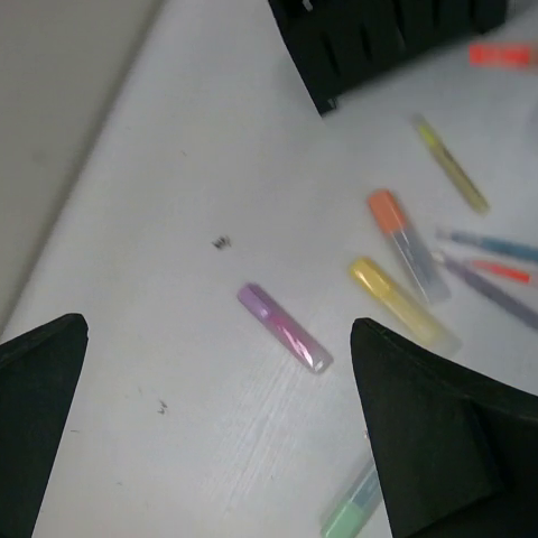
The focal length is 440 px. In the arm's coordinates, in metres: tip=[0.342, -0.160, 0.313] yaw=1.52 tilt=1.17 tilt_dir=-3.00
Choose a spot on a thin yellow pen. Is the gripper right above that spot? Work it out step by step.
Thin yellow pen: pixel (456, 174)
Going straight down, the gripper lands at: (358, 362)
Gap right in the picture ≈ 0.102 m
Gap up in the picture ≈ 0.168 m
Picture right, in the arm's axes = (cos(yaw), sin(yaw)) = (cos(1.52), sin(1.52)) = (0.051, 0.999)
Picture up, in the arm's axes = (-sin(yaw), cos(yaw)) = (-0.999, 0.051)
Move = gap right × picture right + gap up × picture up = 0.102 × (0.051, 0.999) + 0.168 × (-0.999, 0.051) = (-0.163, 0.110) m
Target = tip + move = (0.342, -0.160) + (-0.163, 0.110) = (0.179, -0.050) m
Distance to move = √((-0.163)² + 0.110²) = 0.197 m
Lined up (within 0.02 m)? 0.197 ≥ 0.02, so no
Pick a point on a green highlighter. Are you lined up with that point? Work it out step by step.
Green highlighter: pixel (352, 515)
Going straight down, the gripper lands at: (358, 362)
Gap right in the picture ≈ -0.011 m
Gap up in the picture ≈ -0.131 m
Picture right, in the arm's axes = (cos(yaw), sin(yaw)) = (cos(1.52), sin(1.52)) = (0.051, 0.999)
Picture up, in the arm's axes = (-sin(yaw), cos(yaw)) = (-0.999, 0.051)
Move = gap right × picture right + gap up × picture up = -0.011 × (0.051, 0.999) + (-0.131) × (-0.999, 0.051) = (0.130, -0.018) m
Target = tip + move = (0.342, -0.160) + (0.130, -0.018) = (0.472, -0.178) m
Distance to move = √(0.130² + (-0.018)²) = 0.131 m
Lined up (within 0.02 m)? 0.131 ≥ 0.02, so no
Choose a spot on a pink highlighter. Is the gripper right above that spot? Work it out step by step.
Pink highlighter: pixel (283, 325)
Going straight down, the gripper lands at: (358, 362)
Gap right in the picture ≈ -0.070 m
Gap up in the picture ≈ 0.038 m
Picture right, in the arm's axes = (cos(yaw), sin(yaw)) = (cos(1.52), sin(1.52)) = (0.051, 0.999)
Picture up, in the arm's axes = (-sin(yaw), cos(yaw)) = (-0.999, 0.051)
Move = gap right × picture right + gap up × picture up = -0.070 × (0.051, 0.999) + 0.038 × (-0.999, 0.051) = (-0.042, -0.068) m
Target = tip + move = (0.342, -0.160) + (-0.042, -0.068) = (0.300, -0.228) m
Distance to move = √((-0.042)² + (-0.068)²) = 0.080 m
Lined up (within 0.02 m)? 0.080 ≥ 0.02, so no
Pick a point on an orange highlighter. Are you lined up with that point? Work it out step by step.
Orange highlighter: pixel (389, 215)
Going straight down, the gripper lands at: (358, 362)
Gap right in the picture ≈ 0.040 m
Gap up in the picture ≈ 0.134 m
Picture right, in the arm's axes = (cos(yaw), sin(yaw)) = (cos(1.52), sin(1.52)) = (0.051, 0.999)
Picture up, in the arm's axes = (-sin(yaw), cos(yaw)) = (-0.999, 0.051)
Move = gap right × picture right + gap up × picture up = 0.040 × (0.051, 0.999) + 0.134 × (-0.999, 0.051) = (-0.132, 0.047) m
Target = tip + move = (0.342, -0.160) + (-0.132, 0.047) = (0.210, -0.113) m
Distance to move = √((-0.132)² + 0.047²) = 0.140 m
Lined up (within 0.02 m)? 0.140 ≥ 0.02, so no
